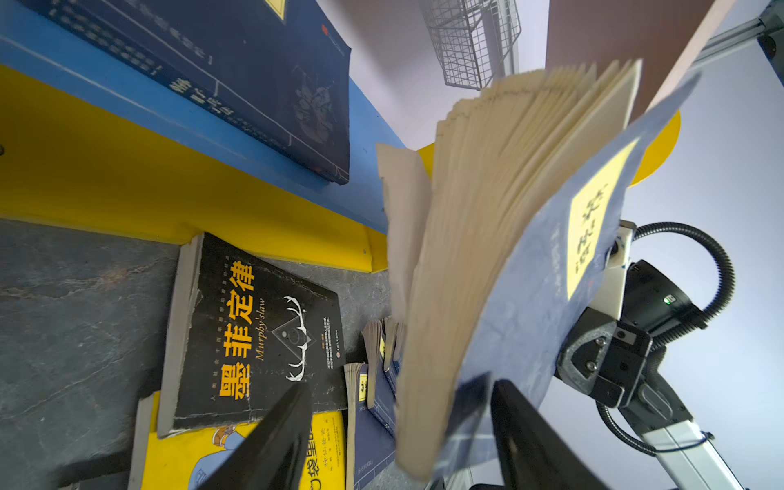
To line up sideways with the yellow label at (589, 203), should the gripper move to the left or to the right?
A) right B) left
A
Which way should the gripper move sideways to get away from the yellow cartoon-cover book at (172, 463), left or right?
A) left B) right
B
Depth relative to the camera, the yellow cartoon-cover book at (172, 463) vs the yellow label at (589, 203): closer or farther?
A) farther B) closer
A
For the gripper to move toward the yellow label at (589, 203), is the correct image-space direction up or down?
A) down B) up
B
With this view, which vertical direction should the gripper go to avoid bumping into the yellow cartoon-cover book at (172, 463)?
A) up B) down
A
